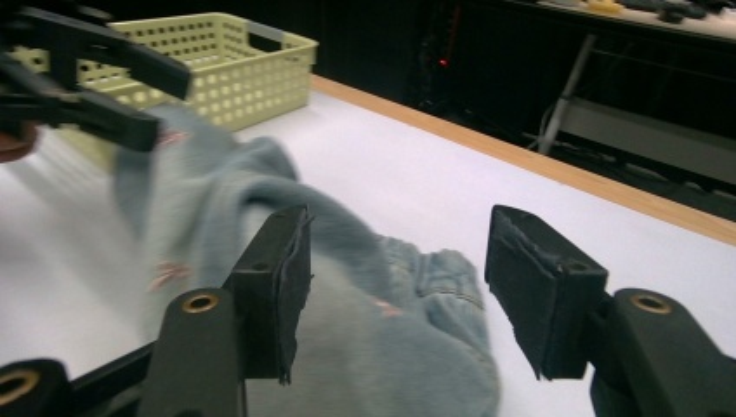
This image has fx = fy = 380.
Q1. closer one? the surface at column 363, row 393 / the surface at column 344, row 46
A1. the surface at column 363, row 393

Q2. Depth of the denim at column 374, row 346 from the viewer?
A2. 18 cm

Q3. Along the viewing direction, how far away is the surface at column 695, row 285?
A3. 31 cm

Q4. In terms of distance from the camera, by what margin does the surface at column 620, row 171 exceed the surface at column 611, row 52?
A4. 44 cm

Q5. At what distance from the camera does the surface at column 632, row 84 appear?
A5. 144 cm

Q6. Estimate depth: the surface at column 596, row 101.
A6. 153 cm

